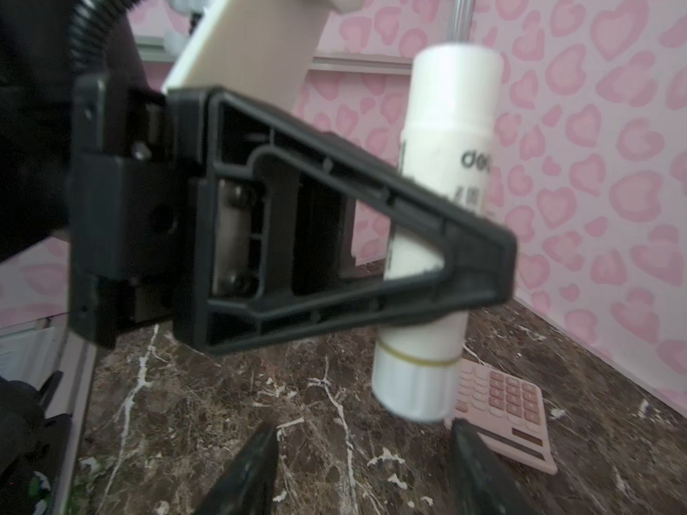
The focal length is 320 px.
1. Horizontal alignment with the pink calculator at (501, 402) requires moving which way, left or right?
right
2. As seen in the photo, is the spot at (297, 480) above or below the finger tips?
below
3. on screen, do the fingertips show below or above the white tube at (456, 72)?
below
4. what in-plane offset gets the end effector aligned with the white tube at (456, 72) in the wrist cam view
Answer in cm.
2.4 right, then 8.6 up
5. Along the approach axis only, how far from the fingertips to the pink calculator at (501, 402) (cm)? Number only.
21.4
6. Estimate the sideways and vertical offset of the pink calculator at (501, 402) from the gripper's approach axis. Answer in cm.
18.6 right, then 28.4 down
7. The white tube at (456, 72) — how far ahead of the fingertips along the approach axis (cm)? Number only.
2.3
